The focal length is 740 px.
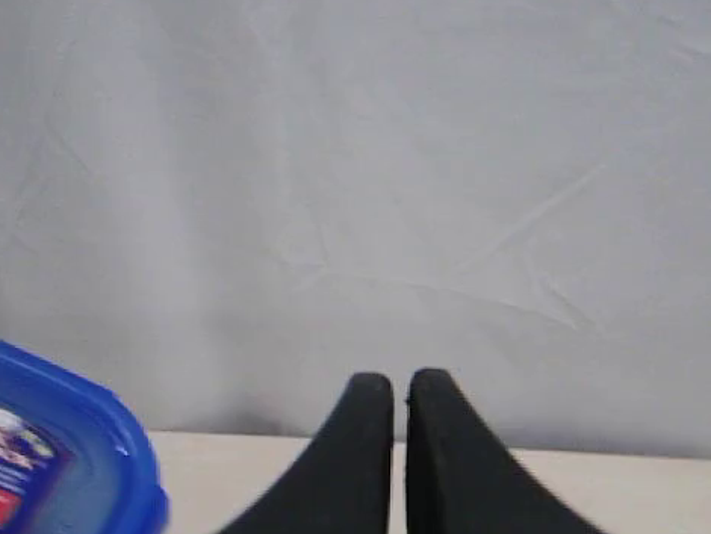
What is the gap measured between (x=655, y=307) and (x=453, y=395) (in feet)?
2.075

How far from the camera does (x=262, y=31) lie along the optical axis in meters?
0.613

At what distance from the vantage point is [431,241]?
0.673m

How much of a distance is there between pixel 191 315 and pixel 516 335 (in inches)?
12.29

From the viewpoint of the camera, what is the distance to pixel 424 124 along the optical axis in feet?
2.073

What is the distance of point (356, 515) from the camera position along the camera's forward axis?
7.4cm

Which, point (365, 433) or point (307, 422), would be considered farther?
point (307, 422)

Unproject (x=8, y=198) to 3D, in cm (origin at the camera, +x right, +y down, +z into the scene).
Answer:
(-31.6, -6.2, 69.3)

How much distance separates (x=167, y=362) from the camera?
752mm

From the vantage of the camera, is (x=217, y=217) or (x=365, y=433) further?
(x=217, y=217)

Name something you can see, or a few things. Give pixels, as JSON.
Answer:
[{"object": "blue lid", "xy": [0, 493]}]

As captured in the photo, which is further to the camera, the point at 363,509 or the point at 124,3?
the point at 124,3

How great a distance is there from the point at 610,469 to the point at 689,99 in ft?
1.132

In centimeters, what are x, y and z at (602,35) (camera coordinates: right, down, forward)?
(19.8, -18.5, 59.1)

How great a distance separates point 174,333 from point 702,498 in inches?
20.10

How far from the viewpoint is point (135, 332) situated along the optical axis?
0.740 metres

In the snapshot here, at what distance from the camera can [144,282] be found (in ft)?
2.349

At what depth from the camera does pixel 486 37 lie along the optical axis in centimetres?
59.9
